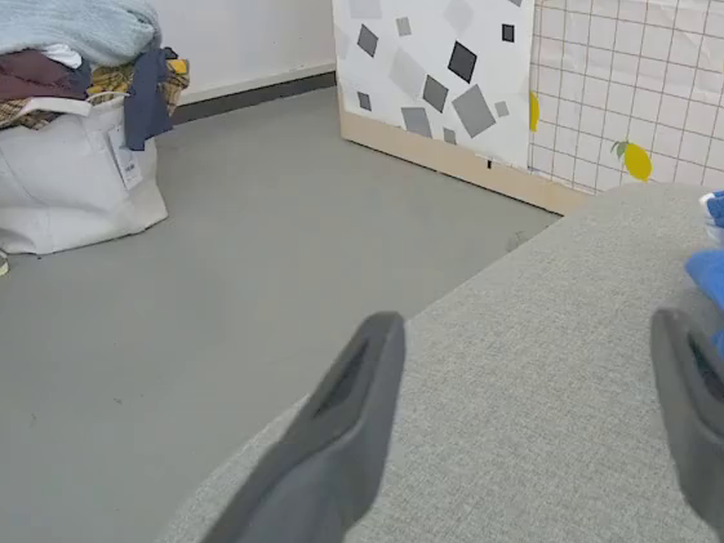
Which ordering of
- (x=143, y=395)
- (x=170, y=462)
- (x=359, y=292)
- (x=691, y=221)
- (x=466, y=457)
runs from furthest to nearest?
(x=359, y=292), (x=143, y=395), (x=170, y=462), (x=691, y=221), (x=466, y=457)

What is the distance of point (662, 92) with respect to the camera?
3.175 ft

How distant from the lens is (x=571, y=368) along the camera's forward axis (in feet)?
1.03

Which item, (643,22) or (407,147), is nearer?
(643,22)

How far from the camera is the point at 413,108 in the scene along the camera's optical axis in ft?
4.61

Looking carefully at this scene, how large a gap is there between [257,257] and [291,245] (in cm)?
6.5

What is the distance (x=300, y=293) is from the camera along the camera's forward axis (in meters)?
1.12

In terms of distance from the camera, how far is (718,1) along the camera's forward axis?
85.3 centimetres

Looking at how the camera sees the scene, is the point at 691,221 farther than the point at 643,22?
No

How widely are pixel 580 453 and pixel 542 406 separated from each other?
0.110ft

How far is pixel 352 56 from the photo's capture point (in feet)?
4.83

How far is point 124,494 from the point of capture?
80.1cm

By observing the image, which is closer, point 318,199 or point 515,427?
point 515,427

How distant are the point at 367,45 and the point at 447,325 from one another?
3.880 feet

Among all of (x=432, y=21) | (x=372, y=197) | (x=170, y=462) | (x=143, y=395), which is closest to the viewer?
(x=170, y=462)

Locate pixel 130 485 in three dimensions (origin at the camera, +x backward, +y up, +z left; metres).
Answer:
(-0.810, -0.253, 0.269)

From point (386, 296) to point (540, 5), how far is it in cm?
57.2

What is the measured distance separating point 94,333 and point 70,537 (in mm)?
387

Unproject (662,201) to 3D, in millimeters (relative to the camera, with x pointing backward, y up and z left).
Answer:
(-495, 60, -248)

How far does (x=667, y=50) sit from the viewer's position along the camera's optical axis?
937mm

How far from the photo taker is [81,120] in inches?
46.86

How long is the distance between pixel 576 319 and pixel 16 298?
1.09 metres

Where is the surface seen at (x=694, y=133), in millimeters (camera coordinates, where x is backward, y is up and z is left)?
(-954, 230, -535)
